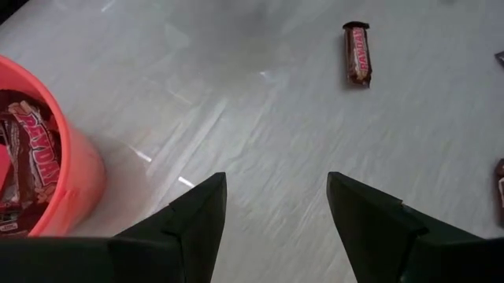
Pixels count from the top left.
Operator question: how far should I jog the arm left/right and up/down to center on the dark brown candy bar near column 359, row 69 (m)? Needs 0.123 m right and 0.035 m up to point at the dark brown candy bar near column 359, row 69.
The gripper needs to line up with the bucket near column 81, row 181; what side-to-side move does that take (m)? 0.127 m left, more or less.
Teleop check — nudging the hand 0.13 m forward, would it still be short of the bucket near column 81, row 181? No.
How much reach is still needed along the approach axis to get level with the dark brown candy bar near column 359, row 69 (m)? 0.240 m ahead.
